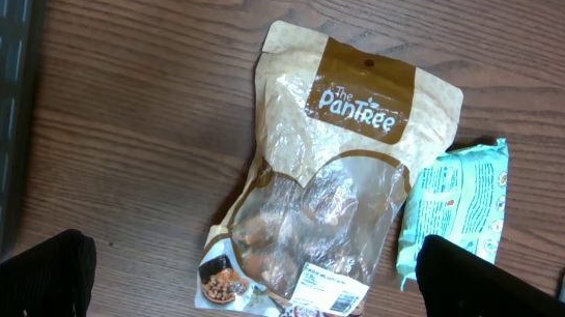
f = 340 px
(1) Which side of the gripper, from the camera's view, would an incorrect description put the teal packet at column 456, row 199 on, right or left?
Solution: left
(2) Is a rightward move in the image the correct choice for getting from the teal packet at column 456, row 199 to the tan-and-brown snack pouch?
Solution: no
